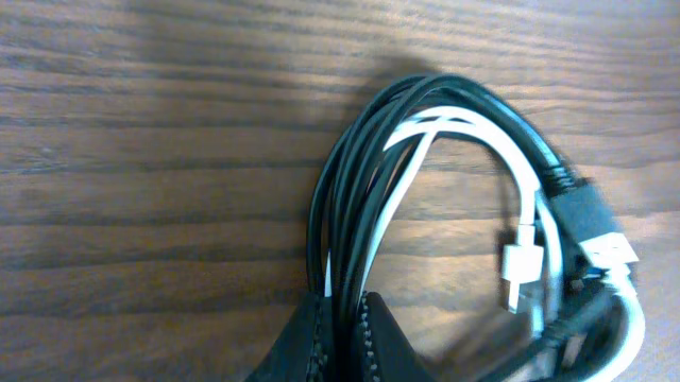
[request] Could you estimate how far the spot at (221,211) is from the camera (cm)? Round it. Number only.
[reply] 10
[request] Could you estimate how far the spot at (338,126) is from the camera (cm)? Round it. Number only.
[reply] 12
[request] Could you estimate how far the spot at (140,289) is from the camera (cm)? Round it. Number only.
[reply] 9
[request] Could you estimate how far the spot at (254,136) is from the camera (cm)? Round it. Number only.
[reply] 11
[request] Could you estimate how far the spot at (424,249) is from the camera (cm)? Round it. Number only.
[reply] 12
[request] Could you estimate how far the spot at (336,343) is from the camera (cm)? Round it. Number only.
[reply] 9
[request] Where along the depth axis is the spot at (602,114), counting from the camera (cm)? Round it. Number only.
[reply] 18
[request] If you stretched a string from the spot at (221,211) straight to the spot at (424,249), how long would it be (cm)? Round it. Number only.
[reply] 7
